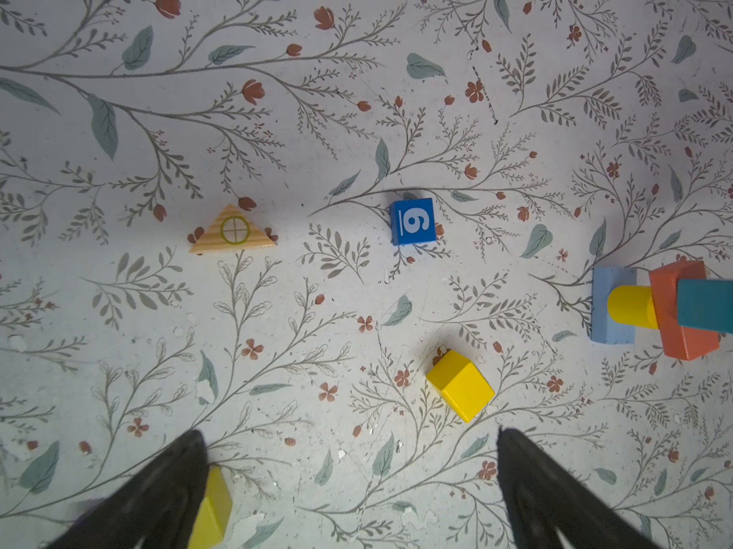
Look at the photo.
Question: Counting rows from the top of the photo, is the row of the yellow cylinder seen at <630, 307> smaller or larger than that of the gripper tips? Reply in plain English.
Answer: The row number is smaller for the yellow cylinder seen at <630, 307>.

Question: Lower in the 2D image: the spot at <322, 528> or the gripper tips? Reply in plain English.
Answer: The spot at <322, 528> is lower in the 2D image.

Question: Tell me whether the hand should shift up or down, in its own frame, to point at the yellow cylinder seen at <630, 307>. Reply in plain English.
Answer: To aim directly at the yellow cylinder seen at <630, 307>, the end effector must shift, in its own frame, down.

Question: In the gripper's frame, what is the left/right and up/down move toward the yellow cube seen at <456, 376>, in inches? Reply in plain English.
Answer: The in-plane displacement from the gripper axis to the yellow cube seen at <456, 376> amounts to 2.8 inches to the right and 2.8 inches down.

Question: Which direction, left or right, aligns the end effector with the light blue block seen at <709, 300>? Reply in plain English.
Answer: To reach the light blue block seen at <709, 300>, the hand has to go right.

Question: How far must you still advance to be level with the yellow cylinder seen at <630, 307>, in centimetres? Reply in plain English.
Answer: Measured along the approach axis, the fingertips are short of the yellow cylinder seen at <630, 307> by 13.8 centimetres.

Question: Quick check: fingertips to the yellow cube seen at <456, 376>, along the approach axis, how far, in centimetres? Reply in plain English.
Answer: Depth-wise, along the approach, the yellow cube seen at <456, 376> lies in front of the fingers by 10.1 centimetres.

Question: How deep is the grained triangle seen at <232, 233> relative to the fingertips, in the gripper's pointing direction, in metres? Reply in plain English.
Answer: Along where the gripper points, the separation between its tips and the grained triangle seen at <232, 233> is 0.134 metres.

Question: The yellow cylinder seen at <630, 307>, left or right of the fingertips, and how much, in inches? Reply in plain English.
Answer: I need to move sideways to line up with the yellow cylinder seen at <630, 307>, and the move is 8.4 inches to the right.

